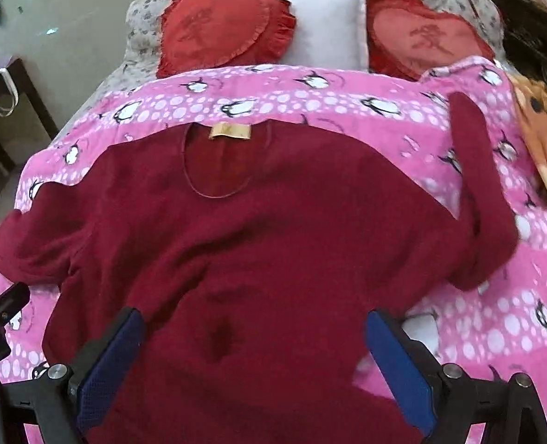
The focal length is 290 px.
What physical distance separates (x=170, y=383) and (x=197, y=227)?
156 millimetres

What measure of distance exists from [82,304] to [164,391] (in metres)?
0.130

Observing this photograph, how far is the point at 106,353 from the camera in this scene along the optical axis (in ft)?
0.242

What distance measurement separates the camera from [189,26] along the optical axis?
62.5 centimetres

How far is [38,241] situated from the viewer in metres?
0.267

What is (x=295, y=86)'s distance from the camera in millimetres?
381

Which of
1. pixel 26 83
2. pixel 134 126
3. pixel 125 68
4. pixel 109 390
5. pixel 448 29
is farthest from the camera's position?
pixel 26 83

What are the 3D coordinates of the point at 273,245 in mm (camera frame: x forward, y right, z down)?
(261, 0, 22)

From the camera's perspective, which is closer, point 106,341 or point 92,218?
point 106,341

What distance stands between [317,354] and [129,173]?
0.297 meters

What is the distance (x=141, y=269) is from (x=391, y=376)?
0.263 metres

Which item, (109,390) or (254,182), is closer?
(109,390)

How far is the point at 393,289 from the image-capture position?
200 mm

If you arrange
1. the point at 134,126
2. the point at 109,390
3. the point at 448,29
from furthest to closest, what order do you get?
1. the point at 448,29
2. the point at 134,126
3. the point at 109,390

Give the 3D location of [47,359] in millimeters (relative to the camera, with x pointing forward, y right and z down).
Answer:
(193, -222, 136)

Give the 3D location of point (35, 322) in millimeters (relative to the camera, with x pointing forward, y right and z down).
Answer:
(248, -295, 125)

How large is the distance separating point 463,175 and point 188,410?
0.339 meters

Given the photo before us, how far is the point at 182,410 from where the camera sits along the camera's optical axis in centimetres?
18.7

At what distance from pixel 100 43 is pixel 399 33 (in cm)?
132.1

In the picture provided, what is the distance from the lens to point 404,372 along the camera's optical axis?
7.6 centimetres

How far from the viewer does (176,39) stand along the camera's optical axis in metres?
0.652

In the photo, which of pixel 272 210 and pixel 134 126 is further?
pixel 134 126

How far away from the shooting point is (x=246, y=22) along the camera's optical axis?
22.50 inches
